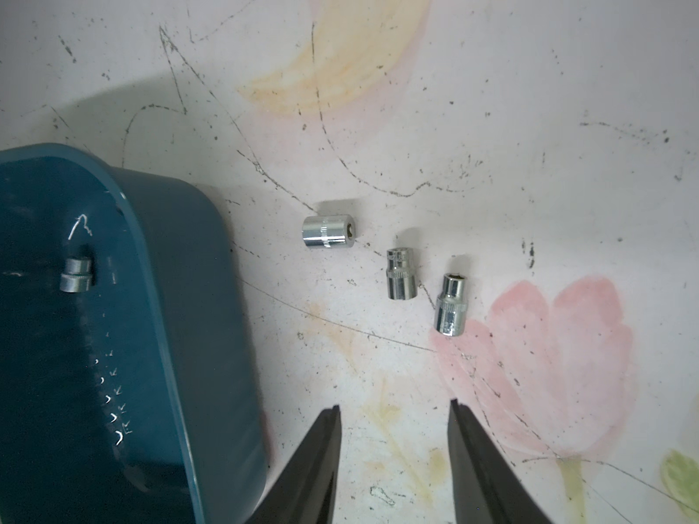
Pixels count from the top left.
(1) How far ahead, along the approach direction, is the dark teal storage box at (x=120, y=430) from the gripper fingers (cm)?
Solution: 9.1
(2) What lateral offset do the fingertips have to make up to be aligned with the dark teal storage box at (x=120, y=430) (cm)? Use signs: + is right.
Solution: -22.2
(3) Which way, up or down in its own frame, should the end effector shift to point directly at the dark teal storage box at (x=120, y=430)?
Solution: down
